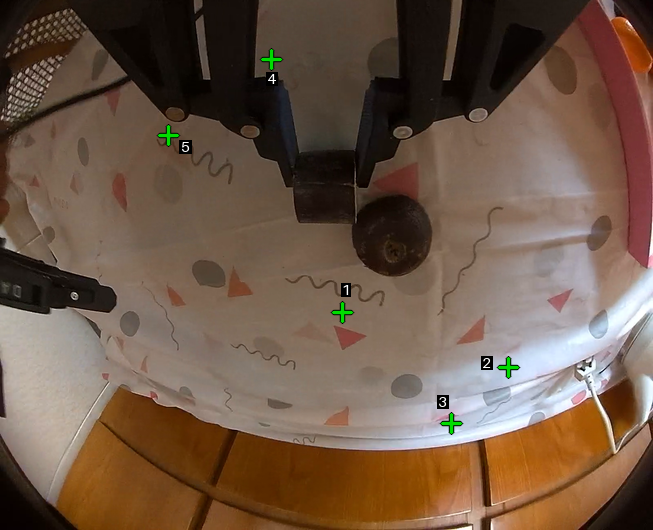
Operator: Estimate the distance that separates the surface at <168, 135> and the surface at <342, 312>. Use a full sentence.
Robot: Going straight from the surface at <168, 135> to the surface at <342, 312> covers 17.7cm.
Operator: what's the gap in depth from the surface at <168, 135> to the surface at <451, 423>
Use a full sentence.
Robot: Taking the surface at <168, 135> as the reference, the surface at <451, 423> is farther away by 9.3cm.
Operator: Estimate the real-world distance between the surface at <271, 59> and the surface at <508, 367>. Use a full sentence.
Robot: The 3D distance between the surface at <271, 59> and the surface at <508, 367> comes to 29.9cm.
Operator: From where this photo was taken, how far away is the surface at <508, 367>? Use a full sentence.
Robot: From the viewpoint of this photo, the surface at <508, 367> is 17.1cm away.
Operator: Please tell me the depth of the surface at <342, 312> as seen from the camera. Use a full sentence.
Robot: The camera's distance to the surface at <342, 312> comes out to 17.9cm.
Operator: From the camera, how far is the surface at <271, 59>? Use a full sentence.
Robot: The surface at <271, 59> is at a depth of 10.2cm.
